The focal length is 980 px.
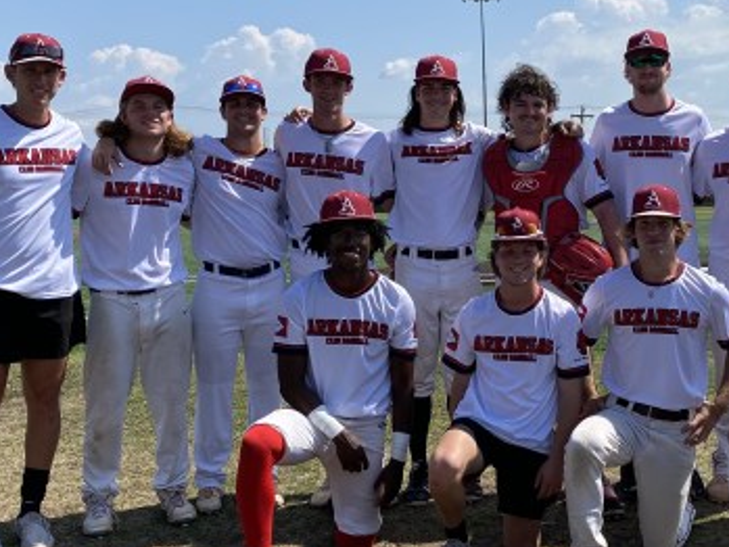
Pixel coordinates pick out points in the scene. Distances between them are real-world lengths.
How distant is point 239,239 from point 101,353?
902 millimetres

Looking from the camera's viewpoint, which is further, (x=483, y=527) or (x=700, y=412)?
(x=483, y=527)

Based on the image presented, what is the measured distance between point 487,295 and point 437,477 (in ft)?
2.99

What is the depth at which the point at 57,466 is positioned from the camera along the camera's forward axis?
20.6 feet

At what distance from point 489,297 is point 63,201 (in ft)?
7.02

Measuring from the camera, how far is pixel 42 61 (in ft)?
15.8

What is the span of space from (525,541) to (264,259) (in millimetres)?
2032

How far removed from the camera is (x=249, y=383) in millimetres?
5387

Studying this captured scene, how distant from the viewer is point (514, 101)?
5.11 metres

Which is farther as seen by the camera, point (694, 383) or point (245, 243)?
point (245, 243)

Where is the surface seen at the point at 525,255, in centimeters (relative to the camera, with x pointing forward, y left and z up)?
(434, -72, 8)

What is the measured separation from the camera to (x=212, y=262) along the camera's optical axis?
531 cm

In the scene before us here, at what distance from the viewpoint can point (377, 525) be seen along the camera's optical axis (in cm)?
455

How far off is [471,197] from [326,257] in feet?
3.07

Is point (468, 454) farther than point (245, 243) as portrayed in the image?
No

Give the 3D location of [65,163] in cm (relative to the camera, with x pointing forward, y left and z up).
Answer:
(497, 145, 53)

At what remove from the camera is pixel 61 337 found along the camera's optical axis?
490cm

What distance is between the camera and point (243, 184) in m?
5.31

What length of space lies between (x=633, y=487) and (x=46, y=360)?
3.16m

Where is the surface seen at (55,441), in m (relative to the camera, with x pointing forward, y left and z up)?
(5.15, 1.56, -0.85)

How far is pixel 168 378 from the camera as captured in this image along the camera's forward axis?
522 cm
